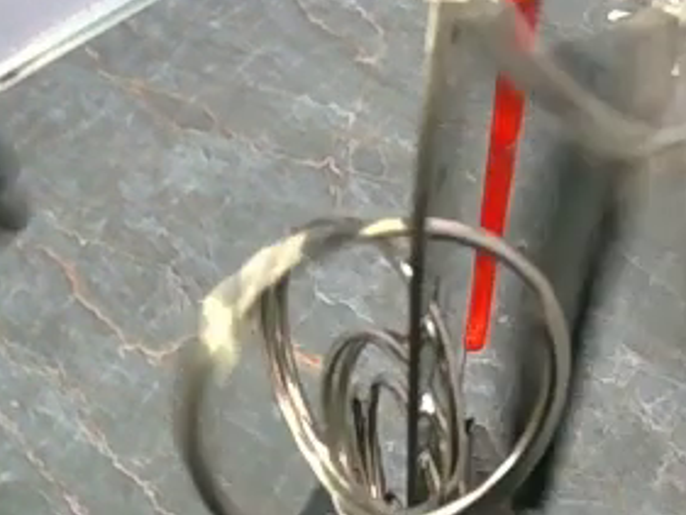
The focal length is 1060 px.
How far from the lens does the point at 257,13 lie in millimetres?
578

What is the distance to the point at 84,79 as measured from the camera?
0.58 m

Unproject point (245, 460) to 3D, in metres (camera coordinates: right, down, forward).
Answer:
(-0.038, 0.082, 0.427)

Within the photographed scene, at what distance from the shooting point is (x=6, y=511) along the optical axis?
43.7cm

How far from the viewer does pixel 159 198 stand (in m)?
0.52

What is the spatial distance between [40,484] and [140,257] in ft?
0.37

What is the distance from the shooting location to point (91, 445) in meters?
0.45

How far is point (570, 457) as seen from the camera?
1.302ft

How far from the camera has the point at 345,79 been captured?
536mm

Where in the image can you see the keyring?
(369, 413)

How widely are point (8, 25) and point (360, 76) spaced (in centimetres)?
25.0

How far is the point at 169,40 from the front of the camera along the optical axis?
581 mm

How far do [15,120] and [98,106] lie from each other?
0.150ft

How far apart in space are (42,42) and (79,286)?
176 millimetres

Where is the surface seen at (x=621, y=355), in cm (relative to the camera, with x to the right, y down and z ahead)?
(11.3, 3.9, 41.6)
